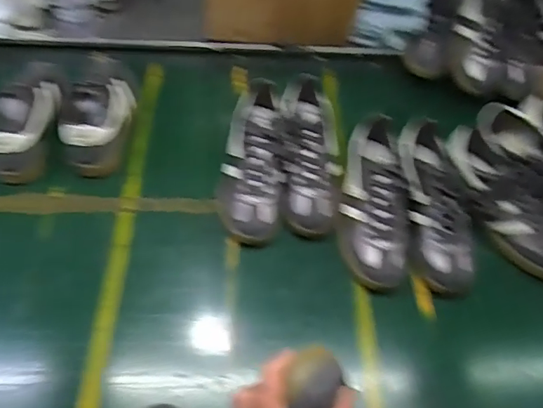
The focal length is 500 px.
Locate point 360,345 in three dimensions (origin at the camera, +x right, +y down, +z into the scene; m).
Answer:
(0.123, 0.196, 0.701)

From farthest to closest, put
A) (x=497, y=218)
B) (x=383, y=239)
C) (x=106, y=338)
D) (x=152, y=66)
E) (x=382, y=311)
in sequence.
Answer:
(x=382, y=311) > (x=152, y=66) > (x=497, y=218) > (x=383, y=239) > (x=106, y=338)

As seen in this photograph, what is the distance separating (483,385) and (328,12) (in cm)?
79.7

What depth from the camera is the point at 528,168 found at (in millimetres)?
814

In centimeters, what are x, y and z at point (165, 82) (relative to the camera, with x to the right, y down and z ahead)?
(-20.3, -23.2, 95.8)

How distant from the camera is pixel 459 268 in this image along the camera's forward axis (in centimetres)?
76.8

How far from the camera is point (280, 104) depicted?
87.2 centimetres

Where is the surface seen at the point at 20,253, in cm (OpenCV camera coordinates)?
(-37.0, 7.4, 73.8)

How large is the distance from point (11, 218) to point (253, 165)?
382 millimetres

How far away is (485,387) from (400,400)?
256mm

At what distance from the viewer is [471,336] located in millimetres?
1012

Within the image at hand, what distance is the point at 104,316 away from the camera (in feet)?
2.229

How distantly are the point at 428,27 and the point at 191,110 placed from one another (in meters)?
0.502

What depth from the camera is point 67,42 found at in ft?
3.302

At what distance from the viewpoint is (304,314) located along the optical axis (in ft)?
2.450

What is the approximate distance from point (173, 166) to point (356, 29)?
474 millimetres

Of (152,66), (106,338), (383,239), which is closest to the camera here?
(106,338)

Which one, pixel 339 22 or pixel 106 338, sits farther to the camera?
pixel 339 22

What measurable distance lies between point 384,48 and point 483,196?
40.2 cm

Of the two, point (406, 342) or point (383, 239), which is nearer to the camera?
point (383, 239)

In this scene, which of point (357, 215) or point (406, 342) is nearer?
point (357, 215)

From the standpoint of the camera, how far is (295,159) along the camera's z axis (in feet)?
2.567

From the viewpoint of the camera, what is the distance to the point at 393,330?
113.3cm
